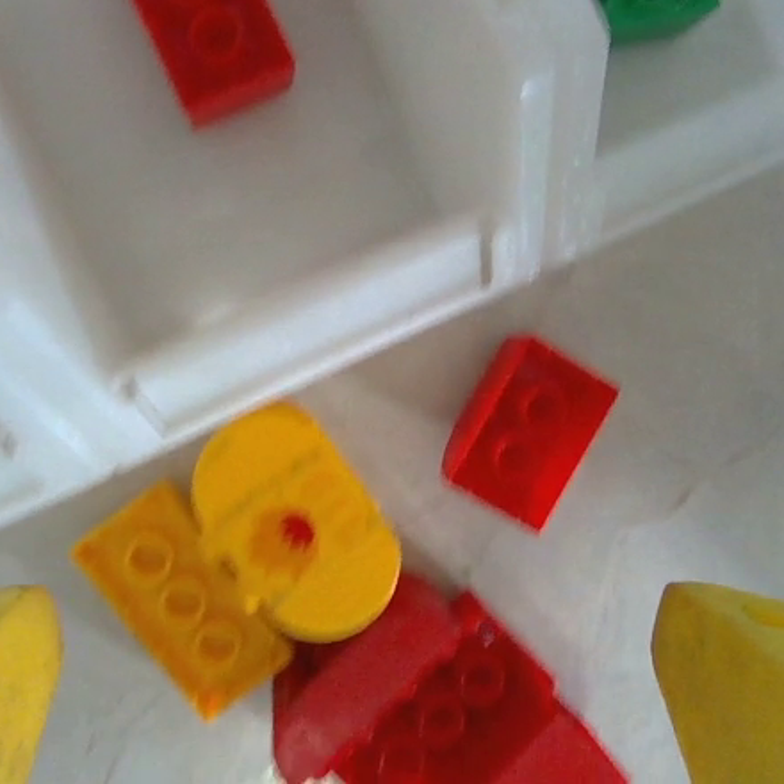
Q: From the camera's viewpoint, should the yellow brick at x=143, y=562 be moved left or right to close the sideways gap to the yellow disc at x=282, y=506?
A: right
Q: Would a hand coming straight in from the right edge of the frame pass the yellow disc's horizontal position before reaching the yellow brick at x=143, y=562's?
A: yes
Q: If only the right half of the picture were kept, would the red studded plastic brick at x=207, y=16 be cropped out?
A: yes
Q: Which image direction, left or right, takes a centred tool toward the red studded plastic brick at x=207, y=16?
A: left
